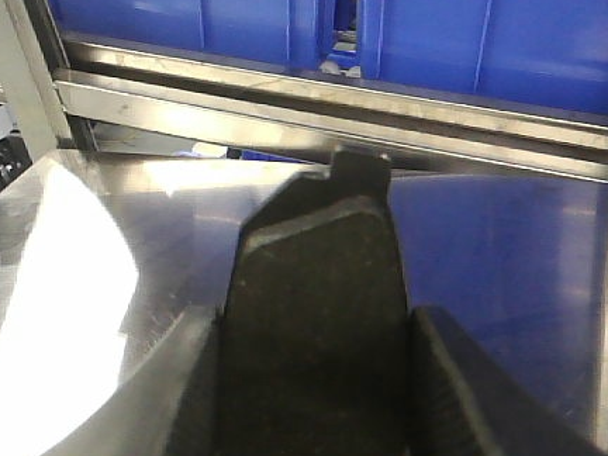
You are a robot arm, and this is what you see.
more remote of the spot at <155, 176> and the spot at <40, 276>	the spot at <155, 176>
more remote of the spot at <237, 190> and the spot at <297, 349>	the spot at <237, 190>
more remote of the spot at <368, 337> and the spot at <515, 410>	the spot at <368, 337>
